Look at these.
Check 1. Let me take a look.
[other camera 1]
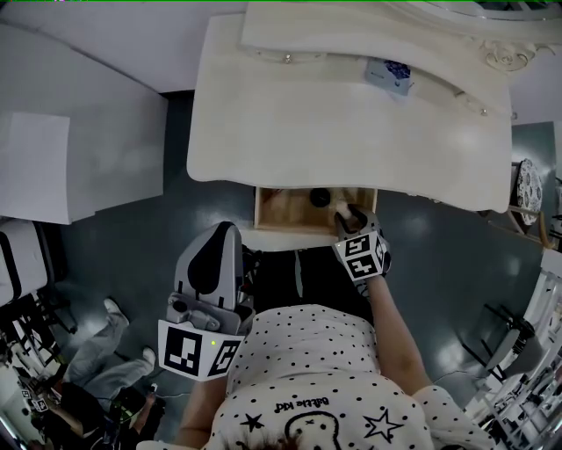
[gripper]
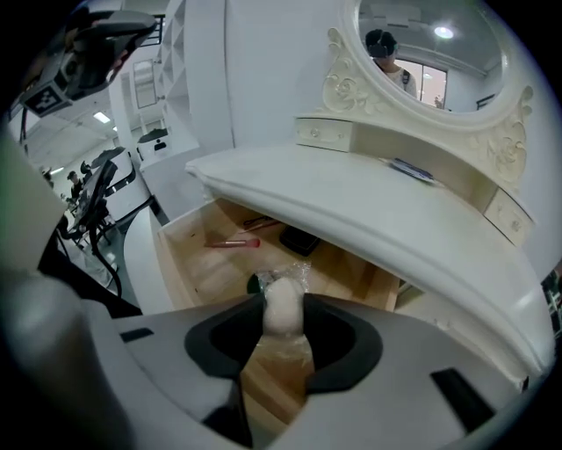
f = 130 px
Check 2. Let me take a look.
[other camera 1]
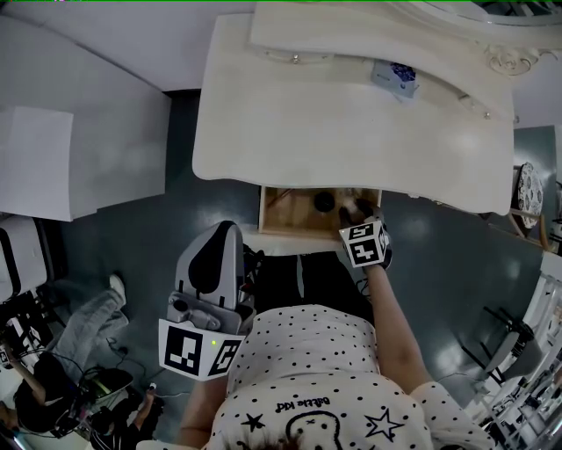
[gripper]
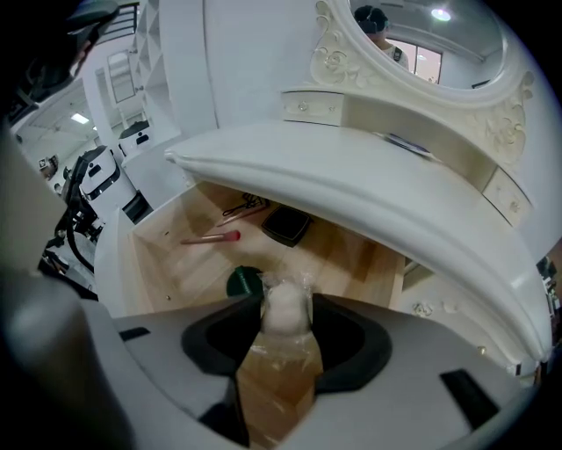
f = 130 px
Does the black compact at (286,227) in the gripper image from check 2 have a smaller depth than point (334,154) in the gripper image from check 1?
Yes
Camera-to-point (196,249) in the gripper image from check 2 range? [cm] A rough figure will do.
20 centimetres
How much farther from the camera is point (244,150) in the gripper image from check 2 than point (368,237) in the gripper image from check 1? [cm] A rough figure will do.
4 centimetres
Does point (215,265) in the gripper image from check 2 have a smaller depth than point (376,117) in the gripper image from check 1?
Yes
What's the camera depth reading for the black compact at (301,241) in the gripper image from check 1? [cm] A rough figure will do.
23 centimetres
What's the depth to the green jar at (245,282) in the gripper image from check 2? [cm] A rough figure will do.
15 centimetres
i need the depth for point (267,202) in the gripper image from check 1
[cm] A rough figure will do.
12 centimetres
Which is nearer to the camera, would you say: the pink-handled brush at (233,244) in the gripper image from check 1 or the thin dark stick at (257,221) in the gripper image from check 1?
The pink-handled brush
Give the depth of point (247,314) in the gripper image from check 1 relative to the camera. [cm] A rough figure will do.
8 centimetres
